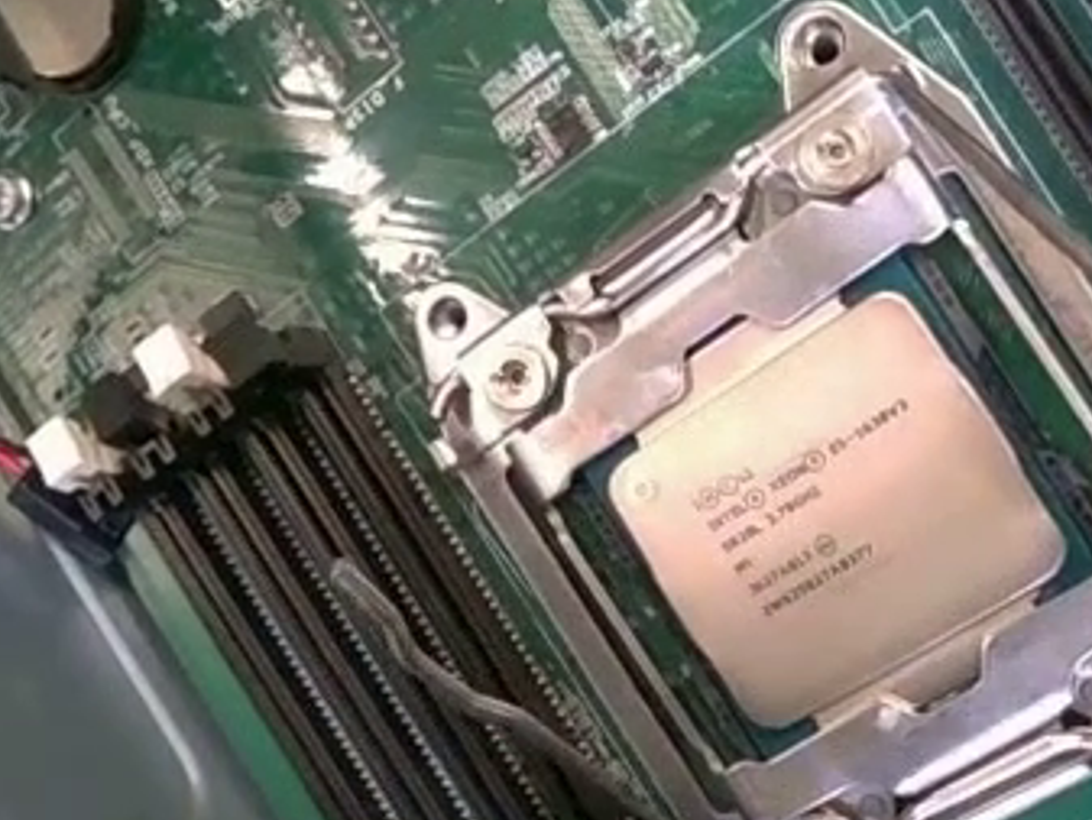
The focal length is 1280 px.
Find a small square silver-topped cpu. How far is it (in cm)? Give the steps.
Position in the image: (834, 513)
Edges: (727, 335), (920, 657)
Size in pixels = sqrt((920 - 727)**2 + (657 - 335)**2) = 375 px
True size ~ 4.5 cm
Depth = focal length * true size / size in pixels = 1280 * 4.5 / 375 = 15.4 cm
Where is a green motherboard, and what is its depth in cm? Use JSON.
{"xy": [458, 27], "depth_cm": 16.2}
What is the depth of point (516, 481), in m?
0.17
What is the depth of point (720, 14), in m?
0.15
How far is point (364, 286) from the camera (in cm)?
17.1
